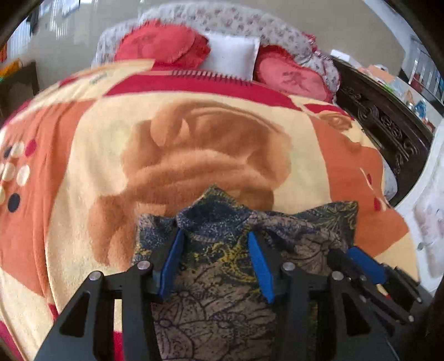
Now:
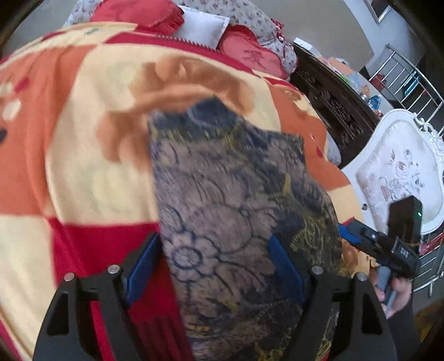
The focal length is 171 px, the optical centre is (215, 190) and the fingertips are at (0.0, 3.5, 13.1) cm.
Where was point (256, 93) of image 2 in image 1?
[294, 141]
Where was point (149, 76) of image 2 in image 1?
[142, 142]
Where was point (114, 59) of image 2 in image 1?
[108, 120]
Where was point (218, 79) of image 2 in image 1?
[238, 134]
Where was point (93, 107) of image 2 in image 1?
[85, 188]
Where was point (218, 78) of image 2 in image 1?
[237, 132]
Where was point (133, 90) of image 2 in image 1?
[125, 164]
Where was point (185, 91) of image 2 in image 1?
[189, 162]
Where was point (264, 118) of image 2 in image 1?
[304, 183]
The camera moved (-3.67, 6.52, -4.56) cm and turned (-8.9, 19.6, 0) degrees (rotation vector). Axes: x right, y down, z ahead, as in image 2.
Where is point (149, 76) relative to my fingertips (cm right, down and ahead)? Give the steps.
Match in image 1: (142, 142)
Lens distortion: too large to triangulate
Depth ~ 15.5 cm
Right of the camera ~ -7.7 cm
Down from the camera ~ -13.1 cm
Offset = (right, down, depth) - fingertips = (-7.7, -13.1, 15.5) - (0.0, 3.5, 13.1) = (-7.7, -16.6, 2.4) cm
Between the fingers? no
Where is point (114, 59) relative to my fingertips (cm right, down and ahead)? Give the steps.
Match in image 1: (108, 120)
Lens distortion: noticeable, but triangulation still works here
With the camera's turn undone = (108, 120) rotated by (8.9, -19.6, 0) degrees = (-22, 50)
Disparity in x = -22 - 114 = -136 px
Pixels from centre = -22 - 215 = -237 px
Depth = (focal length * move right - pixels from centre * move ahead) / disparity = (171 * (-3.67) - (-237) * (-4.56)) / (-136) = (-627.57 - 1080.72) / (-136) = -1708.29 / (-136) = 12.6 cm
Right of the camera ~ -11.6 cm
Down from the camera ~ -15.0 cm
Offset = (right, down, depth) - fingertips = (-11.6, -15.0, 12.6) - (0.0, 3.5, 13.1) = (-11.6, -18.5, -0.5) cm
Between the fingers? no
